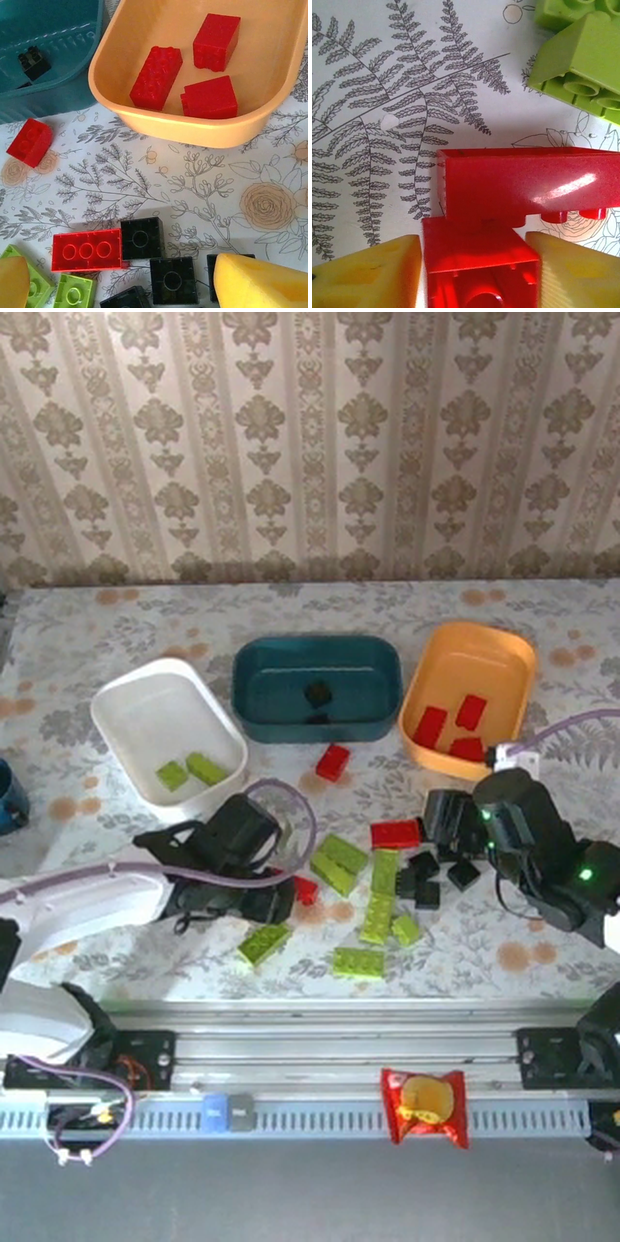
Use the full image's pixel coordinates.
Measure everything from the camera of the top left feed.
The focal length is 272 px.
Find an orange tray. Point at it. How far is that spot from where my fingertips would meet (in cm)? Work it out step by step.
Where the fingertips would meet: pixel (121, 269), depth ≈ 9.3 cm
Orange tray: pixel (193, 128), depth ≈ 20.0 cm
Ahead = object depth - fingertip depth = 20.0 - 9.3 = 10.7 cm
Right of the fingertips ≈ 5.4 cm
Down from the fingertips ≈ -6.3 cm
Straight-line distance = √(ahead² + right² + down²) = √(10.7² + 5.4² + (-6.3)²) = 13.5 cm
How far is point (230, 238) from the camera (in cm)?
21.3
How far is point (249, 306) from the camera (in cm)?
7.1
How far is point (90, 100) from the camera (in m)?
0.298
